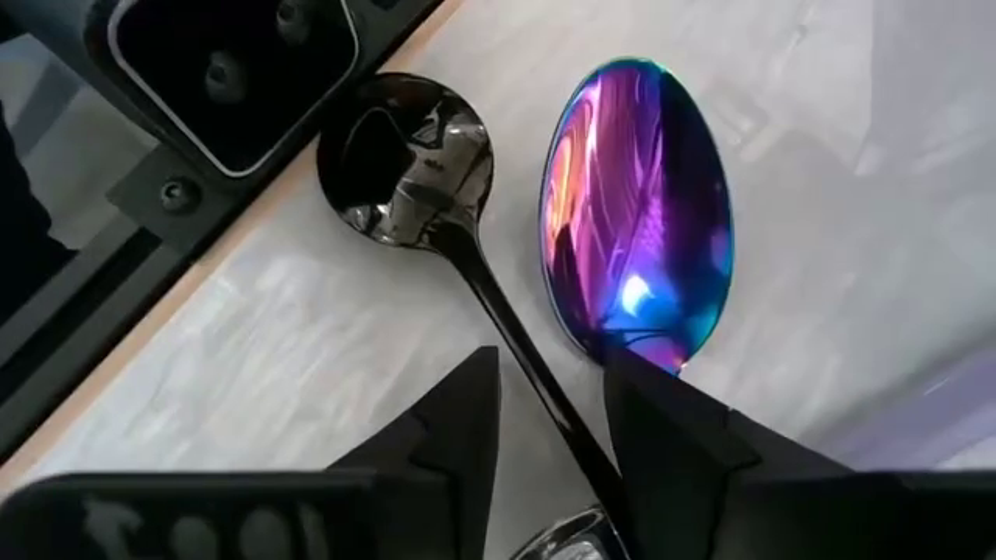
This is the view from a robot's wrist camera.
What's the actual width across the iridescent purple spoon at [634, 203]? In mm, please. Number only.
Answer:
38
Find the distance between the dark spoon at [406, 157] and the camera. In mm, please. Number only.
Answer:
106
From end to end, how long is the iridescent purple spoon at [634, 203]? In mm, please. Number only.
Answer:
58
